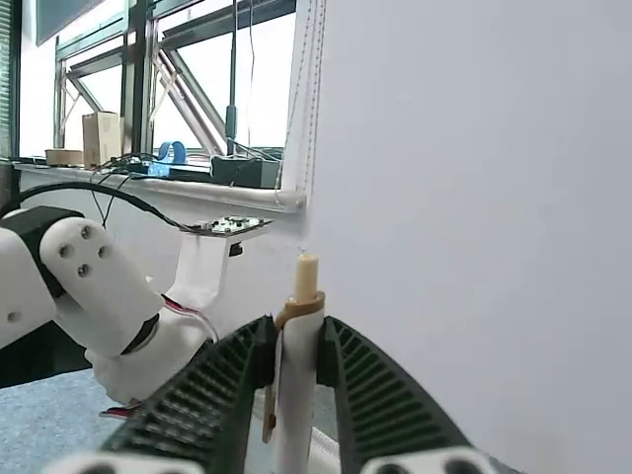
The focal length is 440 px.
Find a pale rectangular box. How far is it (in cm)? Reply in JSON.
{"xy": [102, 125], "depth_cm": 132.1}
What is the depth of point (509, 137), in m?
0.47
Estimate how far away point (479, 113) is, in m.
0.49
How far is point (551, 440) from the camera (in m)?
0.46
